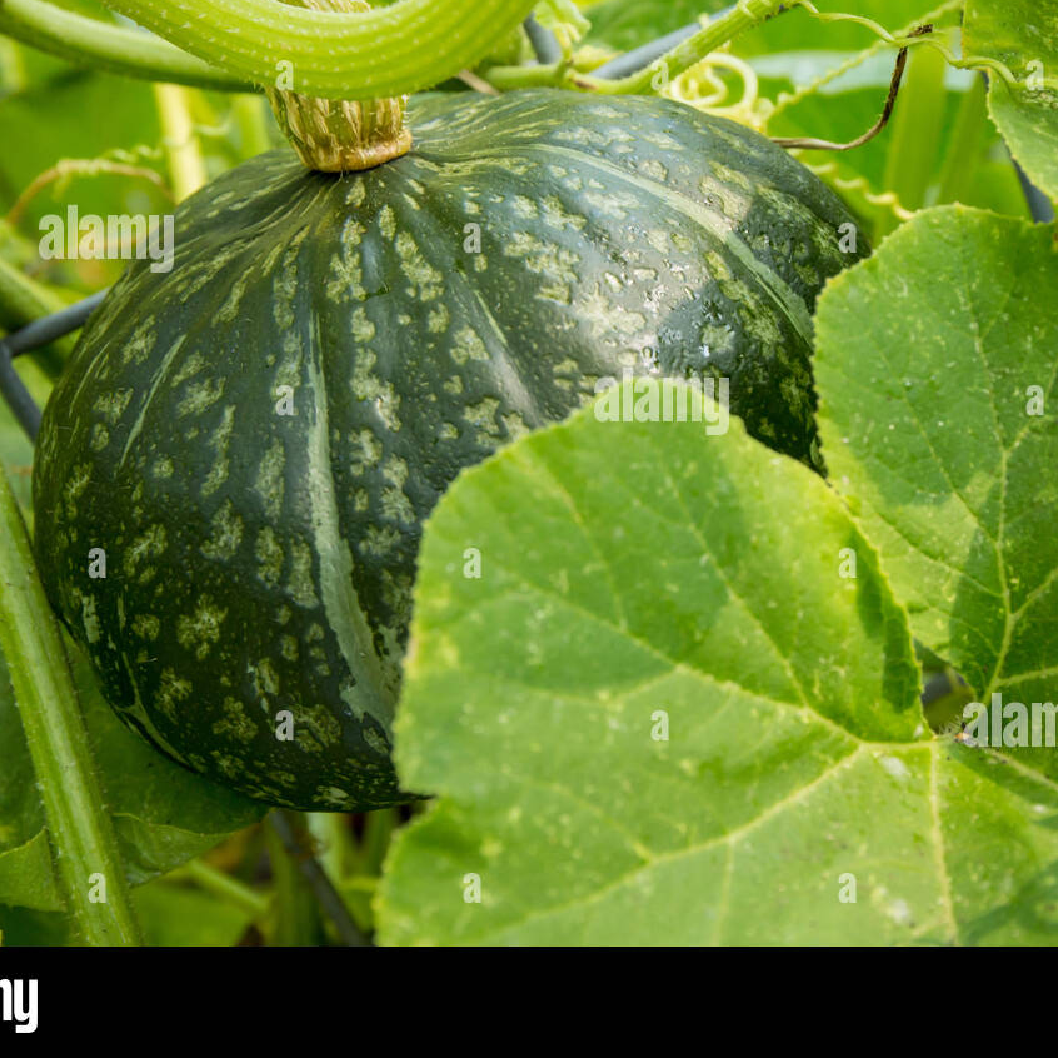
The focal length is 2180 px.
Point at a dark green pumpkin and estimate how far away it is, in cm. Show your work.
Position in the image: (392, 398)
Endpoints: (80, 639), (743, 131)
Span in the image = √((743 − 80)² + (639 − 131)²) = 835 px
True span ≈ 17.7 cm
Distance from the camera = focal length × true span / span in the image = 2180 × 17.7 / 835 = 46.2 cm
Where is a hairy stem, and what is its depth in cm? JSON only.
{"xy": [10, 592], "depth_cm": 48.1}
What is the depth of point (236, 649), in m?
0.452
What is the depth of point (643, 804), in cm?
38.2
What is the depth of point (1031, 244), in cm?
43.5
